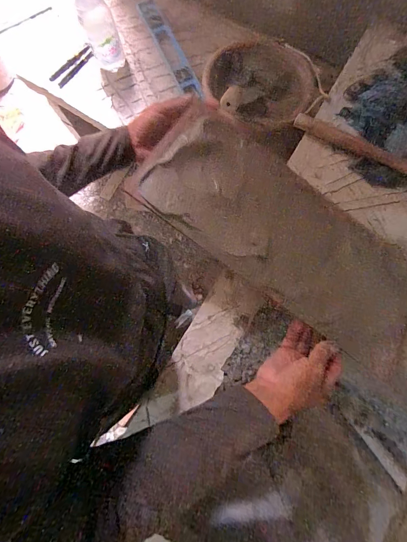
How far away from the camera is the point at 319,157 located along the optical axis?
1.941 ft

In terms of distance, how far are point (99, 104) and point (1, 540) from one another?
0.90 m

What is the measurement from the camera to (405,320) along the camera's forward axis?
1.848ft

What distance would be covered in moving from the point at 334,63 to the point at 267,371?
80.7 centimetres

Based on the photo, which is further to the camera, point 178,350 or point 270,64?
point 270,64

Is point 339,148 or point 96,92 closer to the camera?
point 339,148

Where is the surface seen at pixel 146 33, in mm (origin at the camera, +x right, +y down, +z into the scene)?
(-180, -748, 837)

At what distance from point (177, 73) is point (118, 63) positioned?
18.5 cm

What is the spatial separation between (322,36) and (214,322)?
0.79 metres

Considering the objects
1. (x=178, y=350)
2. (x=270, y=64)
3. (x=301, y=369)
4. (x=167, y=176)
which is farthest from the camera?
(x=270, y=64)

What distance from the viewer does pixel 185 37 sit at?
86.0 cm

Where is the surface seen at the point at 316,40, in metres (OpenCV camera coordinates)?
(0.311, -0.634, 0.752)

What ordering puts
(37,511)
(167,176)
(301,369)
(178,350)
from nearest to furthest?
(37,511) < (167,176) < (301,369) < (178,350)

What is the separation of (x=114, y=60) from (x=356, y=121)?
0.69 meters

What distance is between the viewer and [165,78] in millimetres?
818

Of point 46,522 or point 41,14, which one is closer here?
point 46,522

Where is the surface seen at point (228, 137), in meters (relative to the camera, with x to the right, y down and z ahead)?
(0.038, -0.213, 0.455)

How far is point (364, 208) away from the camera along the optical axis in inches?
23.28

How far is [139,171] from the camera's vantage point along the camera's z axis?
432 millimetres

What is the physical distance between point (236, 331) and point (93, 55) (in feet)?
2.82

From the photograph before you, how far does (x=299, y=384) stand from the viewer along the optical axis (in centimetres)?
48.2

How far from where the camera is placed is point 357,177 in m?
0.59

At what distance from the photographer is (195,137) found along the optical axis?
17.58 inches
